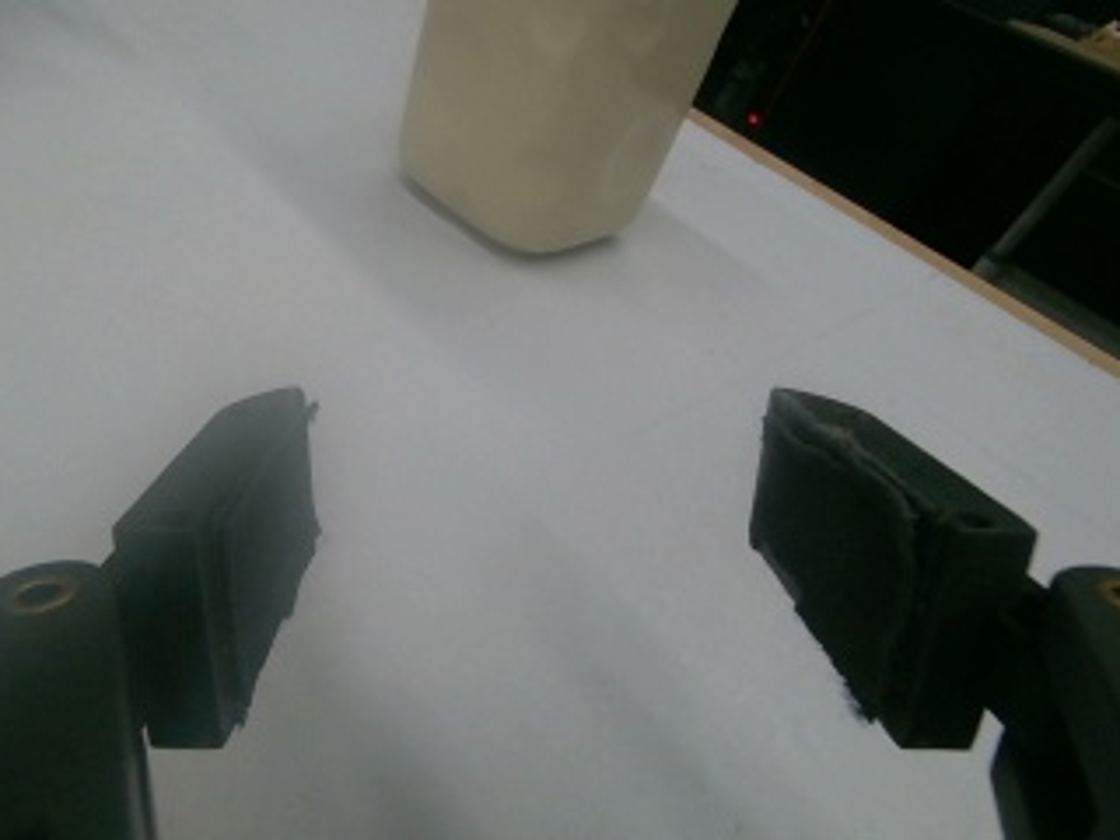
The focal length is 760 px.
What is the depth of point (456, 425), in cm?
20.0
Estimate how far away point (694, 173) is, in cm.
40.0
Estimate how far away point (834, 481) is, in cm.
8.5
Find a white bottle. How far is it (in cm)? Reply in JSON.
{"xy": [554, 78], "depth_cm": 22.8}
